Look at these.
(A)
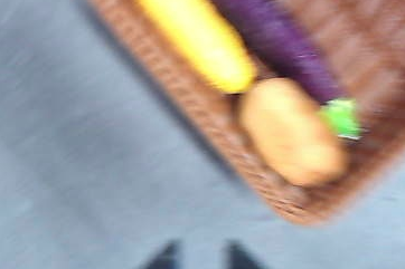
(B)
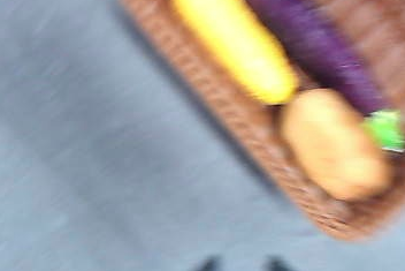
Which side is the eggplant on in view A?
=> Right
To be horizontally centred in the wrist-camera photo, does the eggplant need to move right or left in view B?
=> Left
